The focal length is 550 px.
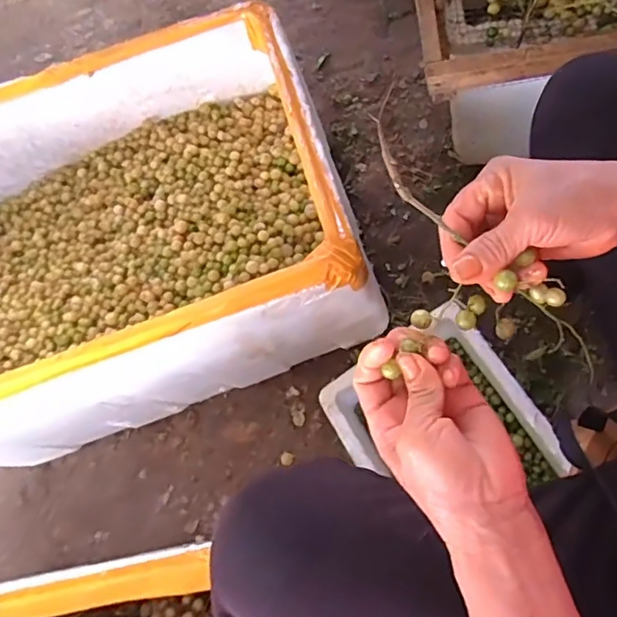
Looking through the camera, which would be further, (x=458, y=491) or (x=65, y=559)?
(x=65, y=559)

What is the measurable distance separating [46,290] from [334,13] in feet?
2.374

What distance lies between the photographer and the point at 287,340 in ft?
2.466

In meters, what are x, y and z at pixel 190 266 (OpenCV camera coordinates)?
(-0.144, -0.060, 0.744)

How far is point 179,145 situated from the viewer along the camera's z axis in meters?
0.840

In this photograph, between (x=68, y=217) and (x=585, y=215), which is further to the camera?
(x=68, y=217)

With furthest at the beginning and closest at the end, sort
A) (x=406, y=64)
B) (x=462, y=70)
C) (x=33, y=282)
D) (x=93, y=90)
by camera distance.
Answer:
(x=406, y=64), (x=33, y=282), (x=93, y=90), (x=462, y=70)

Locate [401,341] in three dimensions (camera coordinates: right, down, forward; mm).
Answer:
(57, 18, 323)

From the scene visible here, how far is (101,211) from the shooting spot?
86.3 centimetres

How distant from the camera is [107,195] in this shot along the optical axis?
2.837 ft

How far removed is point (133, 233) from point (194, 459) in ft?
1.123

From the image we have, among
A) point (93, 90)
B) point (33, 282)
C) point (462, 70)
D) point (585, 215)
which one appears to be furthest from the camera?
point (33, 282)

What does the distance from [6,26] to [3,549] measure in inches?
40.11

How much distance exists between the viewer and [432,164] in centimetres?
91.0

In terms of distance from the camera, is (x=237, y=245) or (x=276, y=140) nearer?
(x=237, y=245)

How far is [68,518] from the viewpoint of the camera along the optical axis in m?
0.902

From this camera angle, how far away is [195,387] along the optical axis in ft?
2.686

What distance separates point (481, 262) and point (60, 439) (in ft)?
2.350

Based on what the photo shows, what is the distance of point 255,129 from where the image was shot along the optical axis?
2.746ft

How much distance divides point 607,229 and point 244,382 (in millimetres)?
651

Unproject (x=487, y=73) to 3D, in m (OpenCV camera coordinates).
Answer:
(0.200, -0.264, 0.561)

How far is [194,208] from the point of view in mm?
787

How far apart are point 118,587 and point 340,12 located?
1.001m
